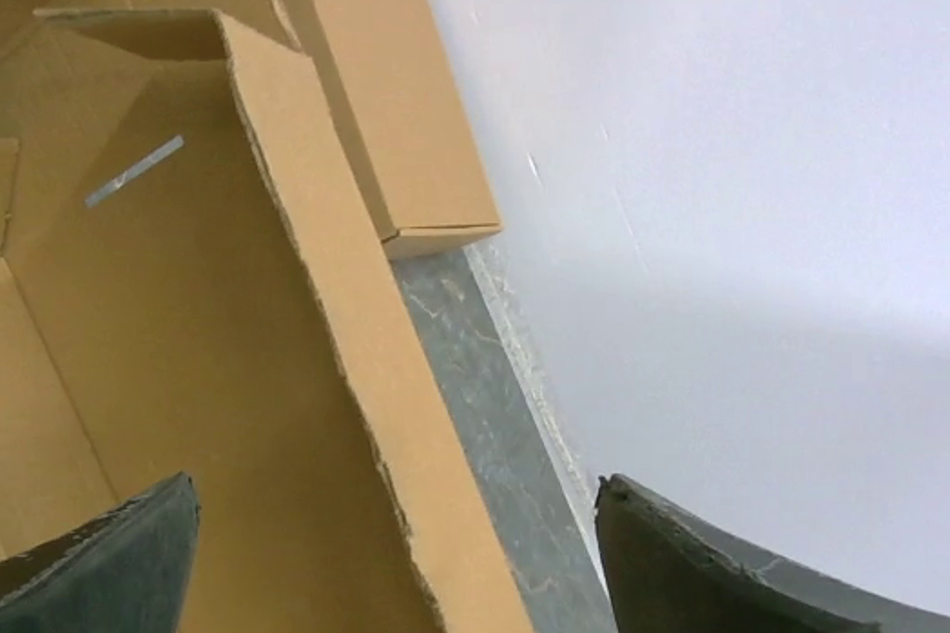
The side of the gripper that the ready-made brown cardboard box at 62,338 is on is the left.
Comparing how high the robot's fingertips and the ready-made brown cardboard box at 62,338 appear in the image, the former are lower.
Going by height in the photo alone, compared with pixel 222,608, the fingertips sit higher.
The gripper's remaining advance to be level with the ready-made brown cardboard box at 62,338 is 5.8 in.
